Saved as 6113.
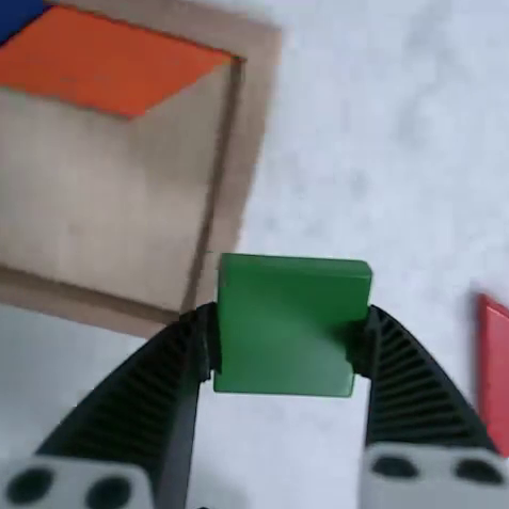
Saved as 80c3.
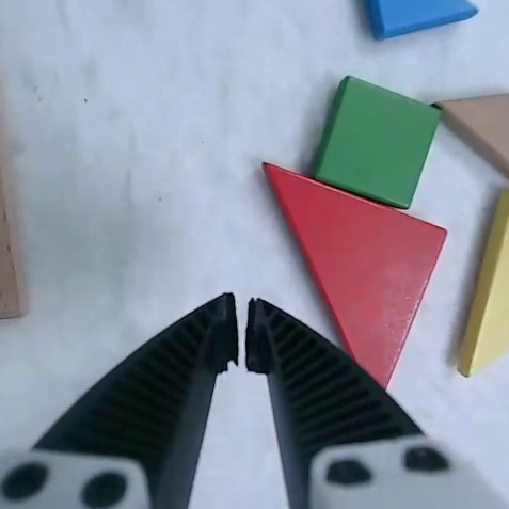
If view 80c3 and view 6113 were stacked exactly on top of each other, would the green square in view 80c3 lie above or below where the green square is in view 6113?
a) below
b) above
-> b
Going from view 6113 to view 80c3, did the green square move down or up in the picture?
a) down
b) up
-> b
